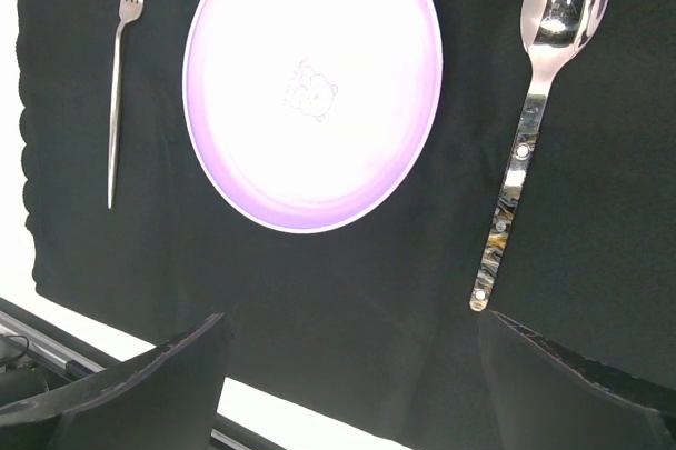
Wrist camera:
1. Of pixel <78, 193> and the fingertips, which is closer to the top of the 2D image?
pixel <78, 193>
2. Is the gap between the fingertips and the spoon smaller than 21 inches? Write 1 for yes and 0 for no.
1
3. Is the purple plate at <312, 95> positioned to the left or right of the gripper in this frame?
left
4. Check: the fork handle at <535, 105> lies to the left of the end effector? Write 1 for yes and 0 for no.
0
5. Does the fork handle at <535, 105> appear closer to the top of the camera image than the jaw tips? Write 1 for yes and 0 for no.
1
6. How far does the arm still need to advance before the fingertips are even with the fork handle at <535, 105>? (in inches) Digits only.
7
